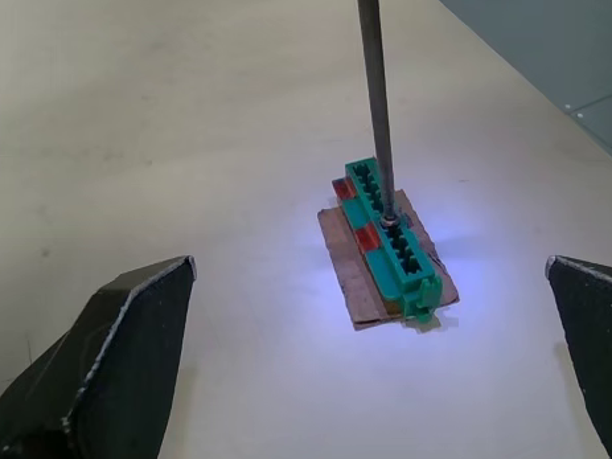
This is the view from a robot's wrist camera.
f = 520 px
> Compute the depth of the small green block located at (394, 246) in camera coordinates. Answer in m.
Estimated at 0.130 m.
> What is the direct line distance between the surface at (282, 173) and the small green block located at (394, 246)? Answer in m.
It's about 0.055 m.
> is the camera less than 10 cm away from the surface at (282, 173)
No
